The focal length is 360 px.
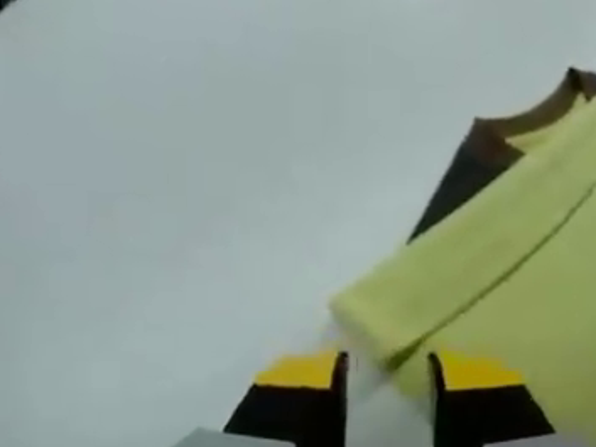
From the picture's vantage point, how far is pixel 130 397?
0.475 ft

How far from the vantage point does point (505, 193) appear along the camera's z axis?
0.162m

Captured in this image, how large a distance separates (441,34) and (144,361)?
301 millimetres

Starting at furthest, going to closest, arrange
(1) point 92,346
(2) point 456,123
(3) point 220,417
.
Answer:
(2) point 456,123 → (1) point 92,346 → (3) point 220,417

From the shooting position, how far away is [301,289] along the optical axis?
0.160m

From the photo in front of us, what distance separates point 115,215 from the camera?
7.66 inches

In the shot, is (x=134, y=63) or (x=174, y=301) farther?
(x=134, y=63)

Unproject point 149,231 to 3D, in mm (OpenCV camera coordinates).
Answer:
(-83, 5, 186)

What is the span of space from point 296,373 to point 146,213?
0.446ft

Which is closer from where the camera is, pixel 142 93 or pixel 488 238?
pixel 488 238

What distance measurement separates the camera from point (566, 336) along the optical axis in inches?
4.87

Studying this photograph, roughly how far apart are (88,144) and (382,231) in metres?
0.216

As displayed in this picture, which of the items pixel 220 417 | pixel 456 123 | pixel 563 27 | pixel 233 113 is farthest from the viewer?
pixel 563 27

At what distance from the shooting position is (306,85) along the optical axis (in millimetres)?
225

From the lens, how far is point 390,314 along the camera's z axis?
14.4 centimetres

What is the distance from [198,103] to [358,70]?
4.43 inches

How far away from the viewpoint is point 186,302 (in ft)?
0.539

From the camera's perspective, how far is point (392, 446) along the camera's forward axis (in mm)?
122

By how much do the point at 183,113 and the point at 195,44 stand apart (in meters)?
0.087

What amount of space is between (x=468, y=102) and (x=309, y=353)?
180 mm

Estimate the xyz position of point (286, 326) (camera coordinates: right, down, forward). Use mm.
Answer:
(-6, 45, 153)

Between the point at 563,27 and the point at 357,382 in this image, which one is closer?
the point at 357,382

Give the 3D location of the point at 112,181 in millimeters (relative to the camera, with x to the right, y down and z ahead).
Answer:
(-121, -24, 208)
